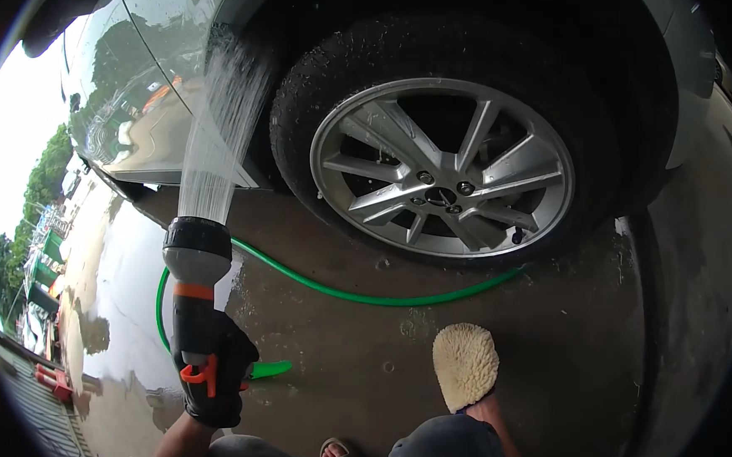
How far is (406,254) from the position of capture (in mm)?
730

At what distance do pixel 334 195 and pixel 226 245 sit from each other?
36.2 centimetres

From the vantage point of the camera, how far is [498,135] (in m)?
0.341

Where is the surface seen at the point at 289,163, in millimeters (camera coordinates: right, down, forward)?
(-135, -115, 432)

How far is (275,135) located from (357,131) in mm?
139

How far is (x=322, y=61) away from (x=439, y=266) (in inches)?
22.60

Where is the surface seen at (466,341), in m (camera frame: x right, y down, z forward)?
(0.218, 0.248, 0.493)

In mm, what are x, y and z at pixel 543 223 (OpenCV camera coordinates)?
(336, -6, 403)

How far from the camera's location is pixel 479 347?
451mm

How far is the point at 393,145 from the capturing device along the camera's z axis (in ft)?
1.194

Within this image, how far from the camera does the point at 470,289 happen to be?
0.620 metres

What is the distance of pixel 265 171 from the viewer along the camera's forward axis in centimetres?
50.5

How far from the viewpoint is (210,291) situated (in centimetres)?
16.2

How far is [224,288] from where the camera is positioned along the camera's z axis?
0.832 metres

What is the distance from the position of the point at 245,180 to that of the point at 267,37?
39.6 centimetres

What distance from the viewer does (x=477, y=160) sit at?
37.5 centimetres

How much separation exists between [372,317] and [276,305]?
30.9cm
